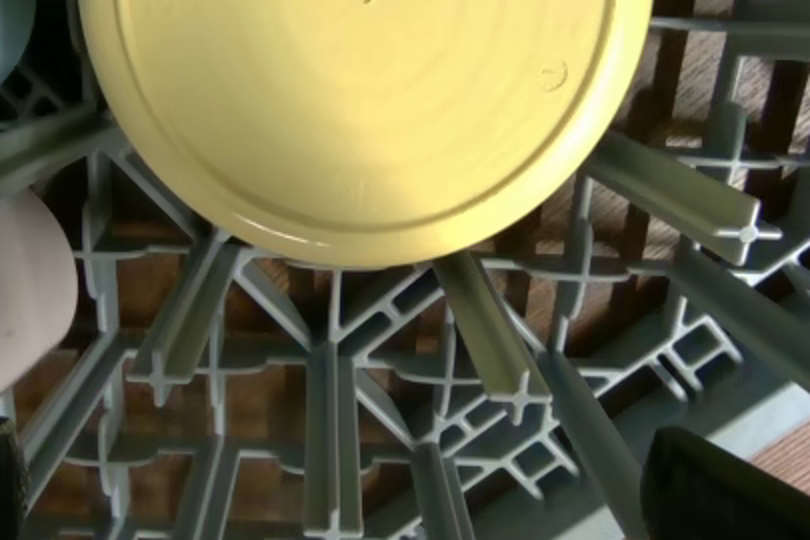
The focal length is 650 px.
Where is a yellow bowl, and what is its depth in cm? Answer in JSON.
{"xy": [365, 19], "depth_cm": 10.9}
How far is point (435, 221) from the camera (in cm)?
12.0
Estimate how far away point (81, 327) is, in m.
0.217
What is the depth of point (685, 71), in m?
0.202
